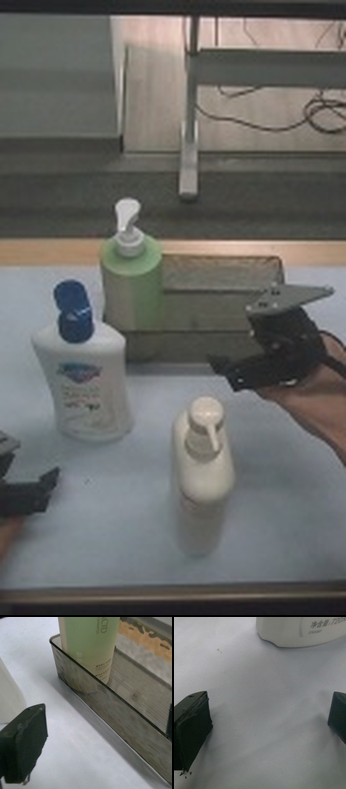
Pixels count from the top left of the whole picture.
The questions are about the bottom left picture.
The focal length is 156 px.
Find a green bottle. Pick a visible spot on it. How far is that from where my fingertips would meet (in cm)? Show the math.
Where the fingertips would meet: pixel (105, 711), depth ≈ 11.2 cm
Green bottle: pixel (92, 641), depth ≈ 18.4 cm
Ahead = object depth - fingertip depth = 18.4 - 11.2 = 7.2 cm
Right of the fingertips ≈ -1.0 cm
Down from the fingertips ≈ -7.9 cm
Total distance = sqrt(ahead^2 + right^2 + down^2) = sqrt(7.2^2 + (-1.0)^2 + (-7.9)^2) = 10.7 cm
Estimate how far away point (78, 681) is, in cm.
23.0
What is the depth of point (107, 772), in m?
0.201
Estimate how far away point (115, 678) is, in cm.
29.3
